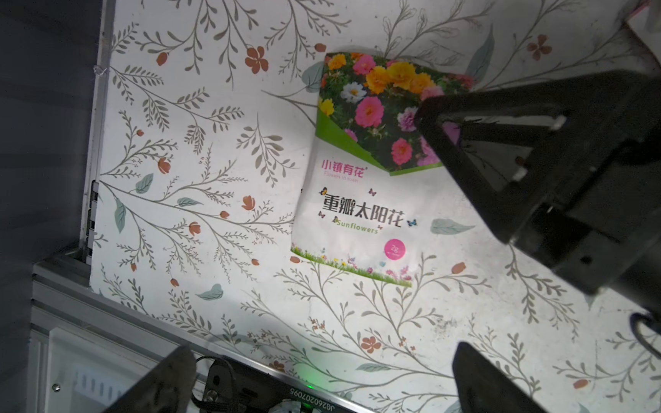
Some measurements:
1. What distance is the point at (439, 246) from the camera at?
20.6 cm
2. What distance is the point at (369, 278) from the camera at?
21.7 cm
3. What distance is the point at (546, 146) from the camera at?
9.8 cm
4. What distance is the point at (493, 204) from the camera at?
10.8 cm
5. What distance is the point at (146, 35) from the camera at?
20.2 cm
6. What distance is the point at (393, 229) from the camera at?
20.7 cm
